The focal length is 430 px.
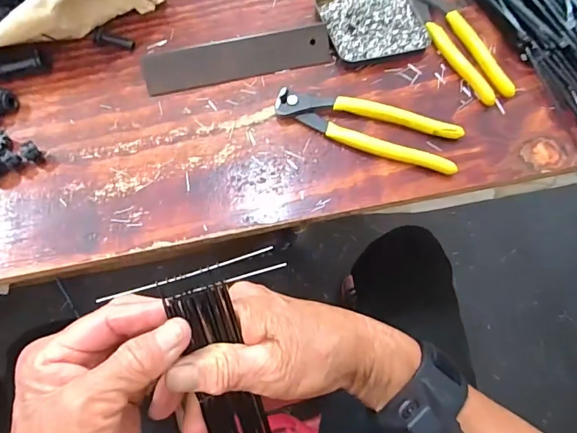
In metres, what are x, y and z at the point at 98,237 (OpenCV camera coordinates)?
(-0.156, 0.017, 0.350)

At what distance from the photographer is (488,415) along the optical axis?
26.9 cm

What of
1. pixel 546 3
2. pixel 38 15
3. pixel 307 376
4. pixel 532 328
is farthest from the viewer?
pixel 532 328

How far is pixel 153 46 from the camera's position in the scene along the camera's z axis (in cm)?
41.7

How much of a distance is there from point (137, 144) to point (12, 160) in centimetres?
10.1

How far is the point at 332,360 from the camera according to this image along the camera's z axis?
9.62 inches

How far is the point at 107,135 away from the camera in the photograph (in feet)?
1.26

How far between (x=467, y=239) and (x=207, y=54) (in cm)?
86.0

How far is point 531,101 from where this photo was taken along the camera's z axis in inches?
15.83

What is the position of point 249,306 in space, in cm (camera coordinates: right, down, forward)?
(-2.3, 5.2, 24.7)

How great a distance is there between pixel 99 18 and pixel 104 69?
0.163 feet

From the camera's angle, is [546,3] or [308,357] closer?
[308,357]

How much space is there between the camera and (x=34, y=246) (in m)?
0.35

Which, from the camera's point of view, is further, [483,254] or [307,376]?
[483,254]

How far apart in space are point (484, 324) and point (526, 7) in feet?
2.55

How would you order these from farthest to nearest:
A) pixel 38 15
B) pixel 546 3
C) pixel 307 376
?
pixel 546 3 > pixel 38 15 > pixel 307 376

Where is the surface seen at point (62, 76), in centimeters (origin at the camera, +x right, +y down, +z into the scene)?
(-21.7, -13.4, 40.5)

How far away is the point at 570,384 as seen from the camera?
96.8 centimetres

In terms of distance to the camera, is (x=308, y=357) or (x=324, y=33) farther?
(x=324, y=33)

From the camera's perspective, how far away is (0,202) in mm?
361

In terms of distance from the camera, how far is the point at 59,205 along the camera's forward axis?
14.16 inches

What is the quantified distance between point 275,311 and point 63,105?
29.6 cm

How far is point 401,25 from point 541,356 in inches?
34.36
